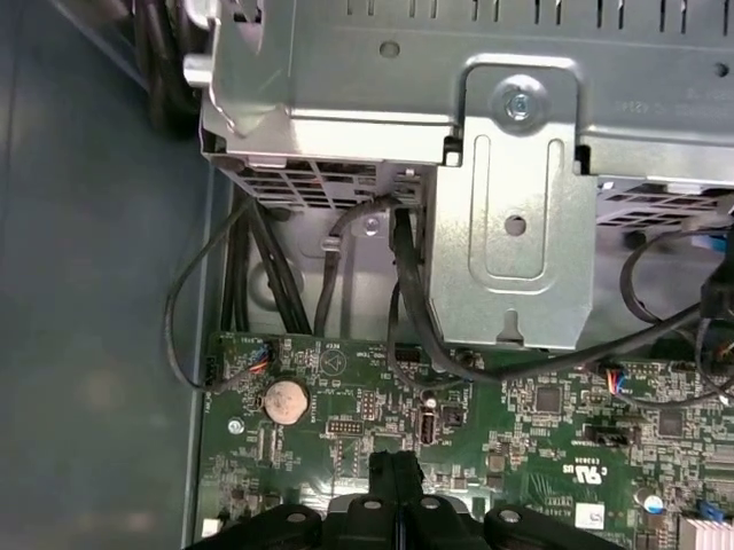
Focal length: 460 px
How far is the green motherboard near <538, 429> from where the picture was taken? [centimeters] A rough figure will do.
About 21 centimetres.

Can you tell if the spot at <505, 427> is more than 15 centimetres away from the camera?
Yes.

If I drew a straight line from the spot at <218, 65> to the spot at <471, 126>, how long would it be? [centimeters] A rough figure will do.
About 8 centimetres.

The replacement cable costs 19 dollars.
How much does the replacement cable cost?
It costs 19 dollars.

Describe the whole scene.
A green circuit board with a round coin battery and many small components fills the lower part of the view. Above it is a silver metal frame with a bolted bracket, and dark cables run between the two. A plain grey-blue surface lies on the left, and a black gripper reaches in from the bottom.

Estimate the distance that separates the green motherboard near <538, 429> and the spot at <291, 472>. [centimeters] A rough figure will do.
About 12 centimetres.

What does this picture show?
It shows the inside of an electronic device, with a green circuit board, dark cables and silver metal parts, and a black gripper at the bottom edge.

